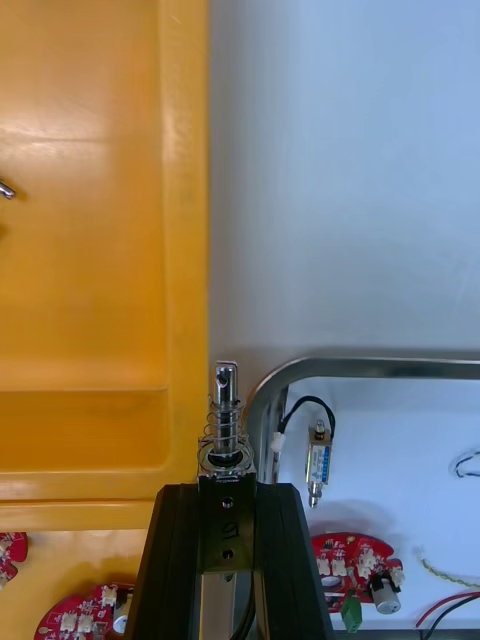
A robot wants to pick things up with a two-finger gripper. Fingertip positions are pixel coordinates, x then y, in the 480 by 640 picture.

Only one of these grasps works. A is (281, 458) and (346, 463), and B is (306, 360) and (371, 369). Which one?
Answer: A

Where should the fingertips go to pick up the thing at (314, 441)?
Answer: [[285, 457], [342, 459]]

